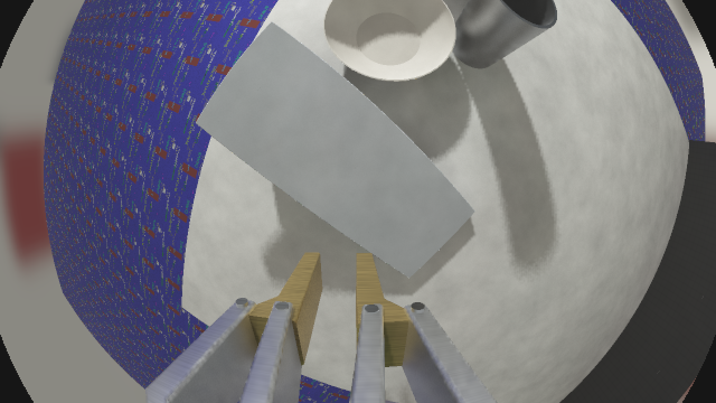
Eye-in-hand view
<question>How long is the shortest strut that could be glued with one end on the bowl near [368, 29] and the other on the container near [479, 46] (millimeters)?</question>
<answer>~4 millimeters</answer>
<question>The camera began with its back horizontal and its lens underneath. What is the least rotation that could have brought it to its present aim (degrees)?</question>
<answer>~12 degrees</answer>
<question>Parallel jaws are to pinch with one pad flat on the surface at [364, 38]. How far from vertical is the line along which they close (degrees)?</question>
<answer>~0 degrees</answer>
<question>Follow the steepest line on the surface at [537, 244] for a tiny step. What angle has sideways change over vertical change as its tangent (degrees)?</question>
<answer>~90 degrees</answer>
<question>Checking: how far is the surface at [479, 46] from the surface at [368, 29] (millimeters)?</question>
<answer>~106 millimeters</answer>
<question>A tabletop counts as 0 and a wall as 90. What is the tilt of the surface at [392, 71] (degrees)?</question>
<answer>~41 degrees</answer>
